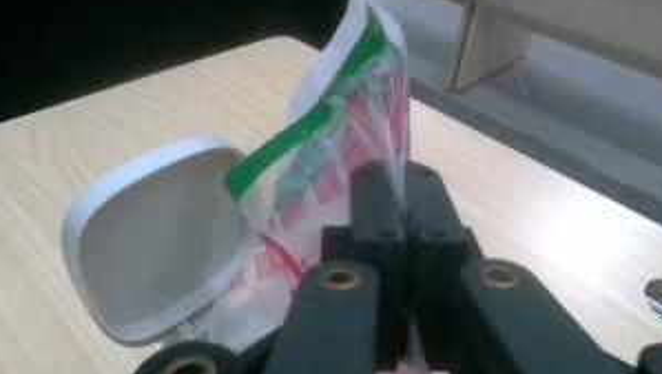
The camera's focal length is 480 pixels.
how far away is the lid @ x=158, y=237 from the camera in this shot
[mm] roughly 183 mm
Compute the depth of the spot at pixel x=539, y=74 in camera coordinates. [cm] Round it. roughly 211 cm
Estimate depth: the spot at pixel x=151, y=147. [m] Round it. roughly 0.46 m
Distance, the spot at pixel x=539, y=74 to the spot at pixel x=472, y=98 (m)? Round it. roughly 0.44 m
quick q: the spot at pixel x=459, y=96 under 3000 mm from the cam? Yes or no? yes
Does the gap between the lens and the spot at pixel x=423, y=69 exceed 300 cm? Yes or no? no
